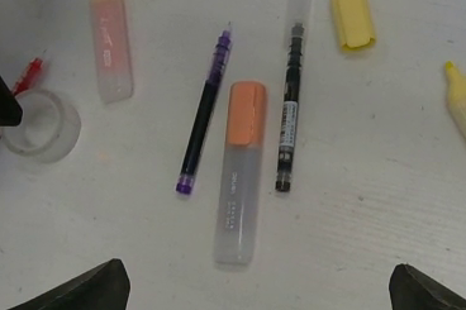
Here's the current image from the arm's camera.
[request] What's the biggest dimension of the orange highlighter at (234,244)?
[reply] 11.7 cm
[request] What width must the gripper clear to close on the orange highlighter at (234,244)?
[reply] 2.4 cm
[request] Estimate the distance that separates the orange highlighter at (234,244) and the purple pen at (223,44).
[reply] 13.7 cm
